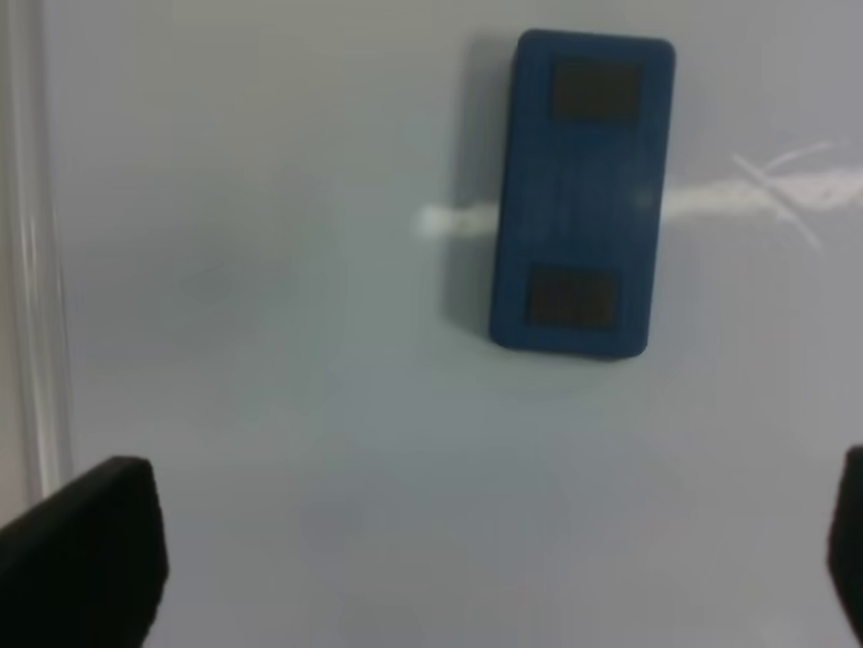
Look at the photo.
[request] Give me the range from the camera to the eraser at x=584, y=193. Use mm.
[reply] 279 millimeters
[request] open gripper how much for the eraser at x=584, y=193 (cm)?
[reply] 5.4 centimeters
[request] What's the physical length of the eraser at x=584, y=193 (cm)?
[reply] 10.7 centimeters
